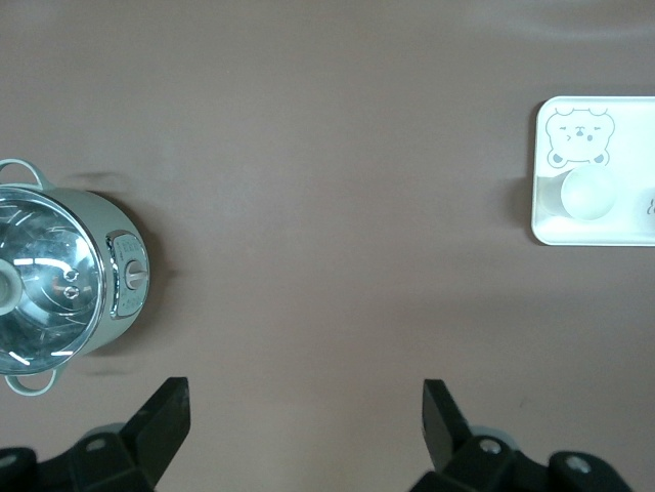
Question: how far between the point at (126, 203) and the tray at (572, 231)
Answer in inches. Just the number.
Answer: 27.2

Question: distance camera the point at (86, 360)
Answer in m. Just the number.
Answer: 0.642

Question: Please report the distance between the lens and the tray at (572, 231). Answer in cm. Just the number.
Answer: 60.1

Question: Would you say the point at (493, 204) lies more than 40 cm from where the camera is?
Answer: Yes.

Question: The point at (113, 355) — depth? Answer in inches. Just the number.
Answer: 25.2

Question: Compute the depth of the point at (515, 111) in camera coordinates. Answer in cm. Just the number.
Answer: 59.5

